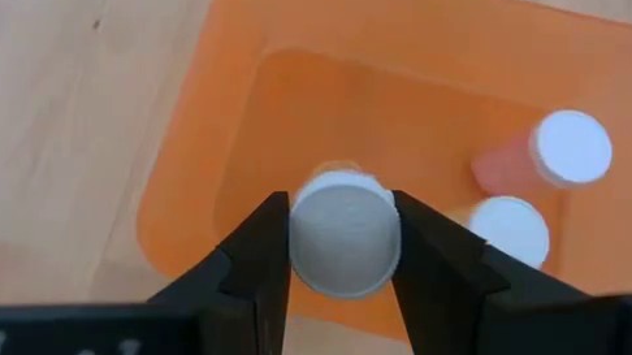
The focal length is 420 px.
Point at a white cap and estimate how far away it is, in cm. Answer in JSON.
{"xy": [345, 225], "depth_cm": 8.8}
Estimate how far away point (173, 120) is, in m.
0.209
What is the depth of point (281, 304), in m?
0.085
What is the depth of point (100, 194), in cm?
20.0
